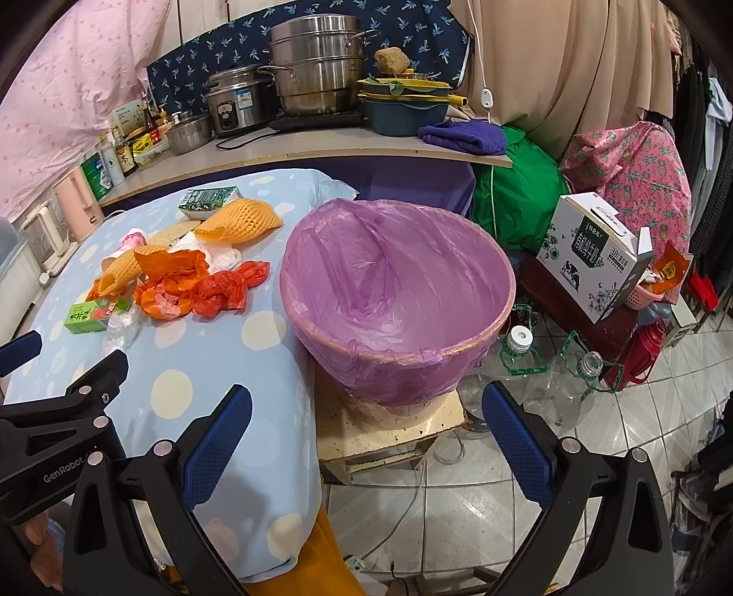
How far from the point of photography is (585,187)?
710 mm

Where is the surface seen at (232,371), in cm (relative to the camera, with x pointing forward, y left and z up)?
(24.2, 12.8, -5.9)

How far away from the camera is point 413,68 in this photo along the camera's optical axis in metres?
0.72

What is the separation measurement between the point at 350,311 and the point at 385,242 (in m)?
0.12

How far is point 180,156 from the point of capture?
0.74 meters

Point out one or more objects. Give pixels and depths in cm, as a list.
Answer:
- bin [399,294]: 46.0 cm
- milk box [596,257]: 51.3 cm

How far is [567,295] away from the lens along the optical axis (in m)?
0.63

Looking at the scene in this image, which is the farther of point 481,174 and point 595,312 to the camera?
point 481,174

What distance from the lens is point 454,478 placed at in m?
0.77

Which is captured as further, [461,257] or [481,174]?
[481,174]

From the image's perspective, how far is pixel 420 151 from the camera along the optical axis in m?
0.52

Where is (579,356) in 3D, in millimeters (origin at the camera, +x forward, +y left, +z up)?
(570, -537, -123)

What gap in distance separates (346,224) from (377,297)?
0.14 meters

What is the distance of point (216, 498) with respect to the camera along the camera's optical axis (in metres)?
0.16

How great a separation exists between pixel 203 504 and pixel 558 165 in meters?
1.25

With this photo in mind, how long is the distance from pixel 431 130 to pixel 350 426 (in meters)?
0.62

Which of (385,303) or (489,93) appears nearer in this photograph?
(385,303)

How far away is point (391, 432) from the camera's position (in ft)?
1.38
